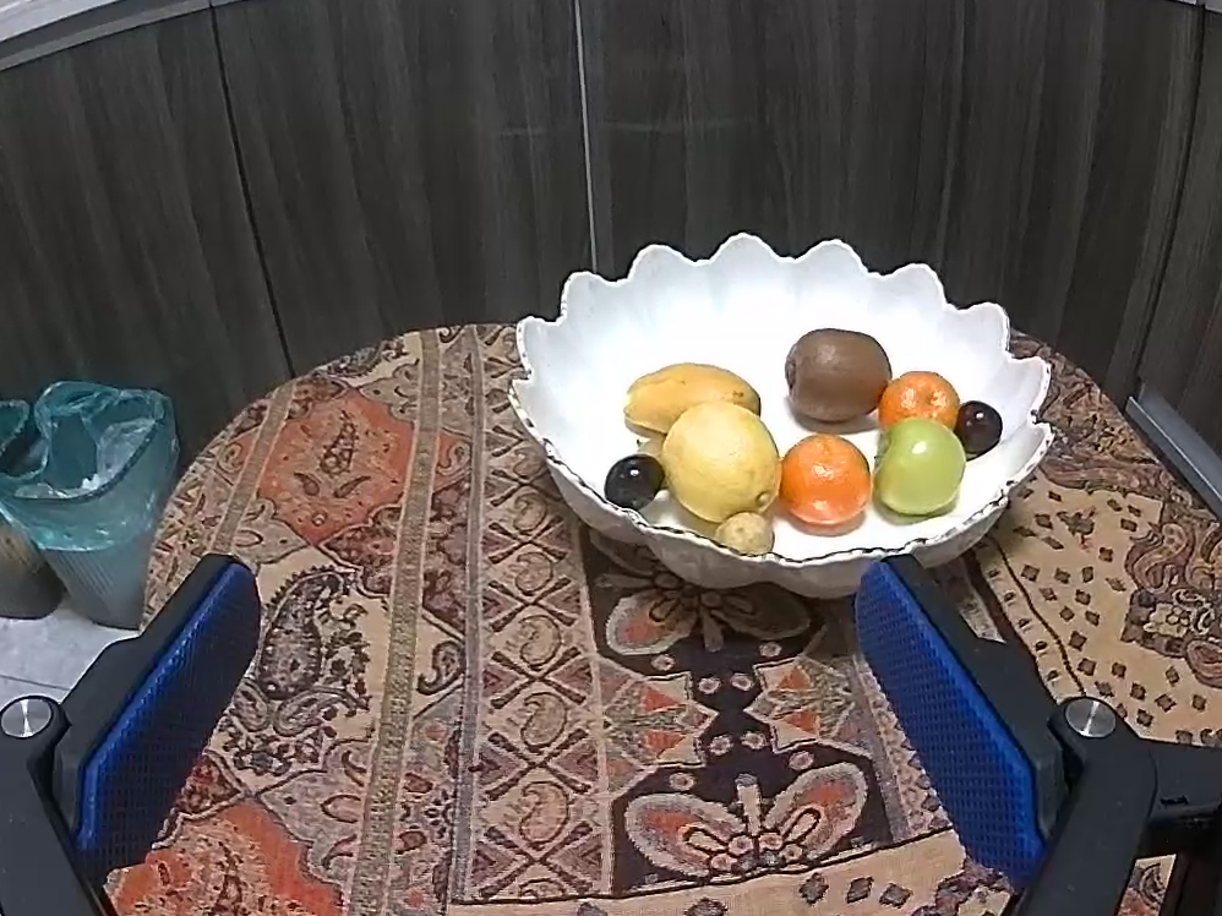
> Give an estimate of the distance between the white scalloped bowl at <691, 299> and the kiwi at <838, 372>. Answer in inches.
Looks like 5.0 in.
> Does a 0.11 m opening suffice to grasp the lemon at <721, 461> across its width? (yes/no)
yes
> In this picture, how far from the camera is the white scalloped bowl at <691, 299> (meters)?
Its depth is about 0.487 m.
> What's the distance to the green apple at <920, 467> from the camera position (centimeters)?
Looks like 32.5 cm.
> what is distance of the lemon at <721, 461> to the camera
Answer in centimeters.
Close to 32.8 cm.
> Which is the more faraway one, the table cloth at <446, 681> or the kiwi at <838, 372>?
The farther one is the kiwi.
